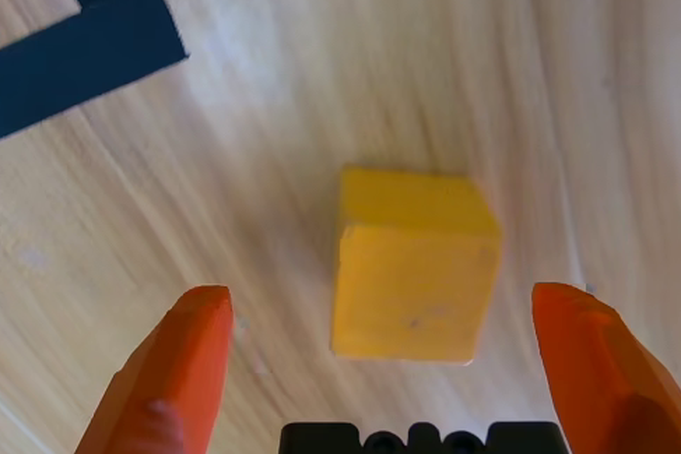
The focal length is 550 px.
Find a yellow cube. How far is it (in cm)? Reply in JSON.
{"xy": [420, 233], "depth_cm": 13.1}
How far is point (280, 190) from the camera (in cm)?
16.5
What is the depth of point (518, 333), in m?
0.195
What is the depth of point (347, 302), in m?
0.140
